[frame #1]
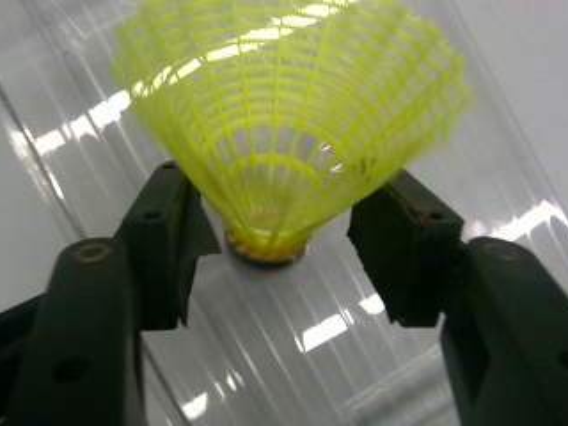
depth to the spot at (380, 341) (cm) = 15.9
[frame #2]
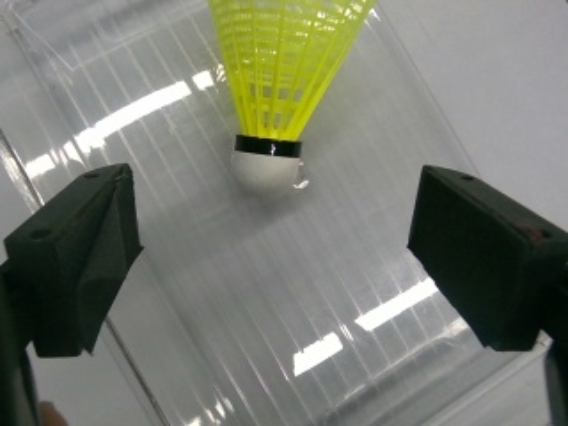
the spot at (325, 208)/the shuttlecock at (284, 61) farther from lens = spot at (325, 208)
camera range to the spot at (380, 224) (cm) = 17.9
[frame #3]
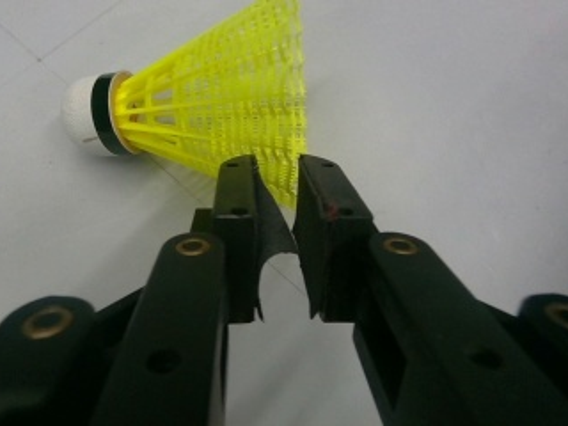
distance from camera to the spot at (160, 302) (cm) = 6.1
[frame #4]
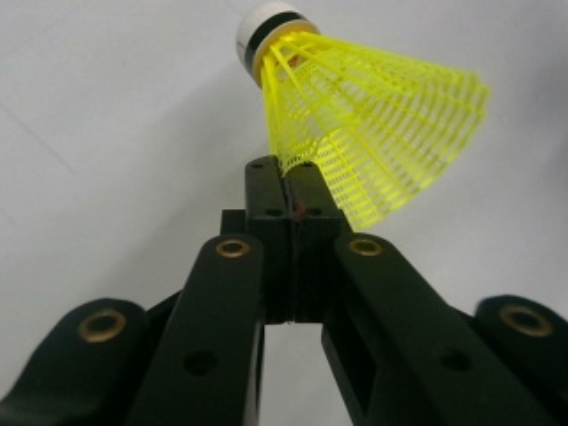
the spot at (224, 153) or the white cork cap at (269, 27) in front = white cork cap at (269, 27)
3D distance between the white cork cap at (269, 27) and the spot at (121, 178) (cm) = 9.3
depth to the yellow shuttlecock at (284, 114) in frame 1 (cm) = 14.2
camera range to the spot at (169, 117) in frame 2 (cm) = 16.6
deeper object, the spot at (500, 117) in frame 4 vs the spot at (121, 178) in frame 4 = spot at (500, 117) in frame 4
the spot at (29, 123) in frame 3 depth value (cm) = 13.5
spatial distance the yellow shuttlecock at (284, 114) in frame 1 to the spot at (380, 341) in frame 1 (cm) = 9.8
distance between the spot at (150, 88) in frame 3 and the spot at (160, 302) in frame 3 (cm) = 7.8
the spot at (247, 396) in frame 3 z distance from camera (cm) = 12.0
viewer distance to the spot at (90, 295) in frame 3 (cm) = 12.1
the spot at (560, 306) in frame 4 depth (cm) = 17.9
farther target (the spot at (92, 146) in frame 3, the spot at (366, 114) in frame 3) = spot at (366, 114) in frame 3
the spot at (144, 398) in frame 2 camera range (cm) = 15.6
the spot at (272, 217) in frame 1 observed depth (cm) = 15.1
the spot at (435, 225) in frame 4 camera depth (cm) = 18.2
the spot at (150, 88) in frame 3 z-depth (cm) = 11.4
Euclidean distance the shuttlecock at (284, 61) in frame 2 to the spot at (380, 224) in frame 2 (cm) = 8.5
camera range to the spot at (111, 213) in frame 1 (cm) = 14.4
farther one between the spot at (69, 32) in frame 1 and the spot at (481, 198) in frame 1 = spot at (481, 198) in frame 1
